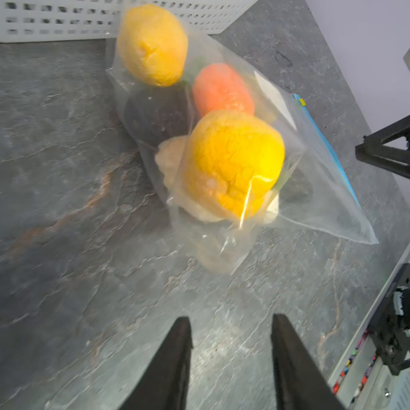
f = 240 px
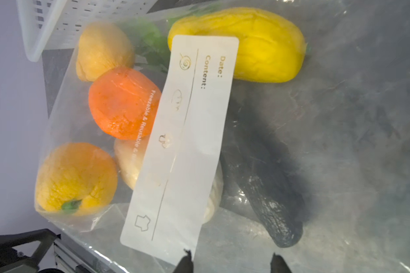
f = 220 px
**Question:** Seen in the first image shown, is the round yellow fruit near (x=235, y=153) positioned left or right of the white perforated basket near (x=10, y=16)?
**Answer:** Right.

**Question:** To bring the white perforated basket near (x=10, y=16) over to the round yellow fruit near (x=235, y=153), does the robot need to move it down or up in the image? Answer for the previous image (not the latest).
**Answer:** Down.

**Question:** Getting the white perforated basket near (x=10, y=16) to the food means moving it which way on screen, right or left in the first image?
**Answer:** Right.

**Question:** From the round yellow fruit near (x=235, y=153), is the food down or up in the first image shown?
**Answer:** Up.

